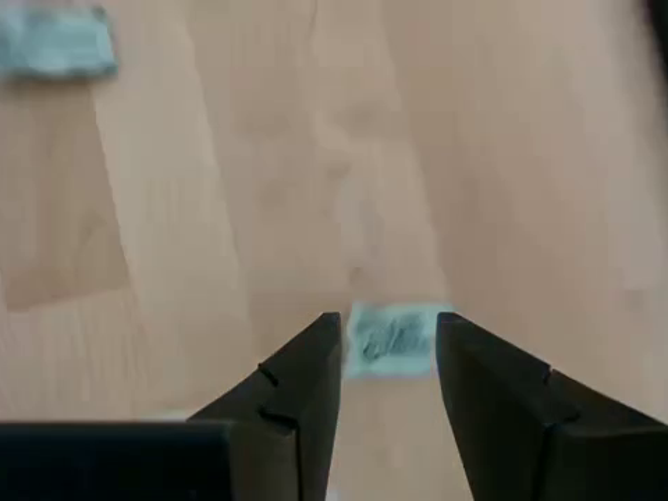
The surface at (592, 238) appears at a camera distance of 23 cm.
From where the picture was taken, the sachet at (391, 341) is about 21 cm away.
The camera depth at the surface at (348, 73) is 22 cm.
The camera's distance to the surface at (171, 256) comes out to 19 cm.
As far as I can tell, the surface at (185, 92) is 20 cm from the camera.
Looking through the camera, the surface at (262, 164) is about 20 cm away.
